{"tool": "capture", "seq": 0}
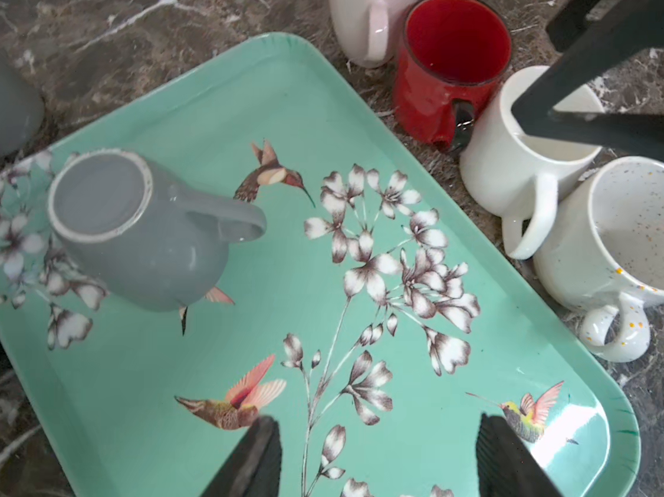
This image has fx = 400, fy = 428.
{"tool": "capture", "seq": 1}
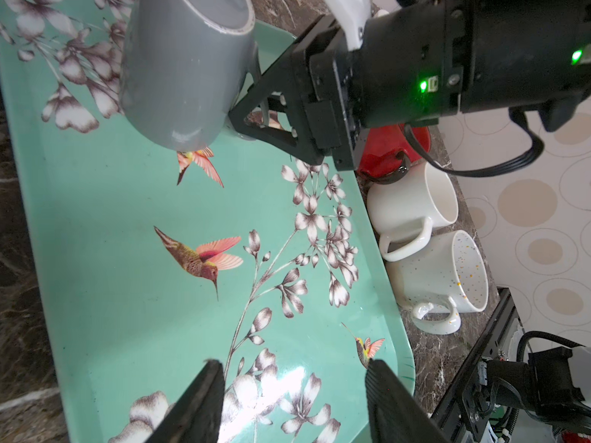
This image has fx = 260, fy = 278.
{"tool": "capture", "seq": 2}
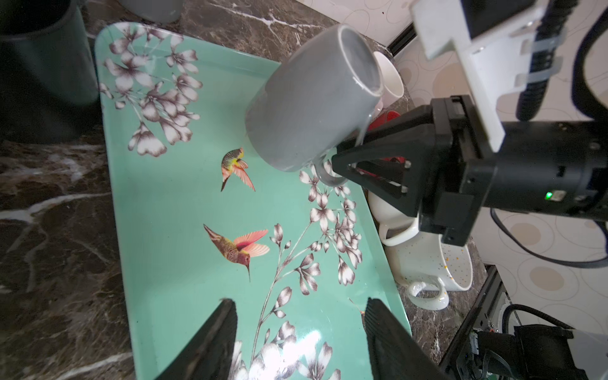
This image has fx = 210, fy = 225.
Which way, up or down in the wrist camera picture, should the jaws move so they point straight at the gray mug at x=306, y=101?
Up.
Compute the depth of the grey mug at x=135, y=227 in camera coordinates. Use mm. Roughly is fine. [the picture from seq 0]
Approximately 205 millimeters.
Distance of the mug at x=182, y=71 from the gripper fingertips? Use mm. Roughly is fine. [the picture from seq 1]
Approximately 168 millimeters.
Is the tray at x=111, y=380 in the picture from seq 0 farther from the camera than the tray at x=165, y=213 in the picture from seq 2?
Yes.
